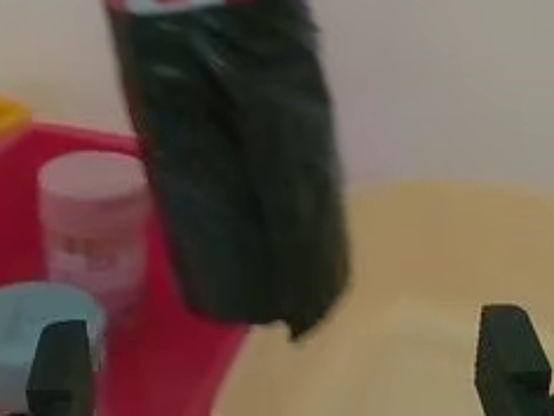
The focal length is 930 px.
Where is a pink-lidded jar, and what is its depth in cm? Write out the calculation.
Pixel: (95, 191)
Opposite edges: (45, 239), (146, 239)
Size in pixels = 146 − 45 = 101 px
Real size ≈ 4.5 cm
Depth = focal length × real size / size in pixels = 930 × 4.5 / 101 = 41.4 cm
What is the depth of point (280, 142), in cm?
20.5
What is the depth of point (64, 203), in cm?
40.4
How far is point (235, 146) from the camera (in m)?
0.204
